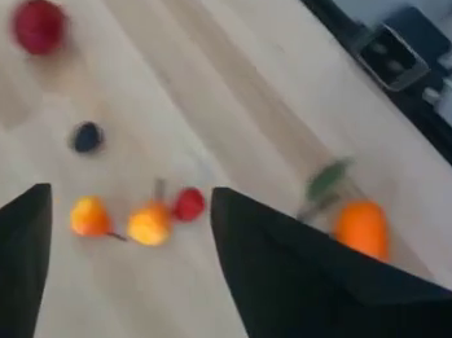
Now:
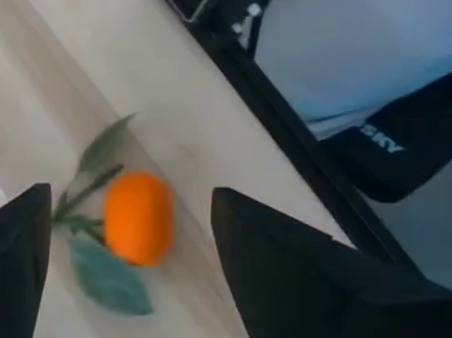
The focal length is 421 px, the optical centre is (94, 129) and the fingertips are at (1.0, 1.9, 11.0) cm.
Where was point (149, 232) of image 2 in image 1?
[376, 242]
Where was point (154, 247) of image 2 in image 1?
[384, 254]
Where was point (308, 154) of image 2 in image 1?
out of view
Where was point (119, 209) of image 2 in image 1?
[354, 224]
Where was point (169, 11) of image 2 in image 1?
[367, 78]
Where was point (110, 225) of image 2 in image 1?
[346, 236]
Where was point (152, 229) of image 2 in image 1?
[378, 241]
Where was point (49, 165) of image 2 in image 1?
[283, 193]
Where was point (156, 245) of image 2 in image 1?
[385, 253]
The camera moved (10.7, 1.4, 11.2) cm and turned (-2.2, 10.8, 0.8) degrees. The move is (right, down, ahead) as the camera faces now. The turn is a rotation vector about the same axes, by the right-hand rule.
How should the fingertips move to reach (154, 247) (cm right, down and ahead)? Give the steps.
In image 1: (384, 254)
Lens distortion: small
Without the rotation = (384, 254) rotated by (2.2, -10.8, -0.8) degrees = (279, 222)
Disparity in x = 279 - 154 = 125 px
Pixels from centre = 279 - 94 = 185 px
Depth = (focal length * move right - pixels from centre * move ahead) / disparity = (421 * 10.7 - 185 * 11.2) / 125 = (4504.7 - 2072) / 125 = 2432.7 / 125 = 19.5 cm
Right of the camera = (x - centre x) * depth / focal length = (154 - 94) * 19.5 / 421 = 2.8 cm
Down from the camera = (y - centre y) * depth / focal length = (247 - 129) * 19.5 / 421 = 5.5 cm
From the fingertips = (right, down, depth) - fingertips = (2.8, 5.5, 19.5) - (1.0, 1.9, 11.0) = (1.8, 3.6, 8.5) cm
Is that point where the fingertips would close? no
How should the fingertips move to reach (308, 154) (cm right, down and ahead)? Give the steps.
In image 1: out of view, so can't triangulate
Estimated depth ~ 23.4 cm
Right of the camera = (x - centre x) * depth / focal length = (308 - 94) * 23.4 / 421 = 11.9 cm
Down from the camera = (y - centre y) * depth / focal length = (154 - 129) * 23.4 / 421 = 1.4 cm
From the fingertips = (right, down, depth) - fingertips = (11.9, 1.4, 23.4) - (1.0, 1.9, 11.0) = (10.9, -0.5, 12.4) cm
Is that point where the fingertips would close? no
